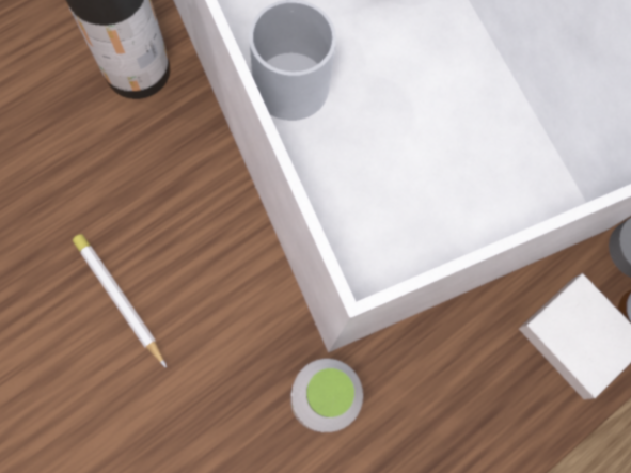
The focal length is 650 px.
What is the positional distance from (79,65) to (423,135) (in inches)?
12.20

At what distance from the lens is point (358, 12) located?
601 mm

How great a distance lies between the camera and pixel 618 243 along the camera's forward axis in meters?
0.535

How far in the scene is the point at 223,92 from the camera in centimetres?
50.4

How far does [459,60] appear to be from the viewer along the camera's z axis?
59.2cm

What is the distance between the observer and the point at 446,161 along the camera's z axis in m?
0.563

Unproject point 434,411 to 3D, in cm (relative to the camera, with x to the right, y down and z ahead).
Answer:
(9.2, 13.5, 50.6)

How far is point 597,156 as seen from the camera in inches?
20.44

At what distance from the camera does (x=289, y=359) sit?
0.512 meters

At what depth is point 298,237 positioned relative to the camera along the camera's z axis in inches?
16.63

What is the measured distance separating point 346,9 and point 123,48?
0.216m

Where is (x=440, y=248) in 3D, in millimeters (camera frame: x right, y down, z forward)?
(103, 10, 540)

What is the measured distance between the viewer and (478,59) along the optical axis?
593mm

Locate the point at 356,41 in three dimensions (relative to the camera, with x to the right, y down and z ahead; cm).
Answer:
(3.7, -17.8, 59.2)
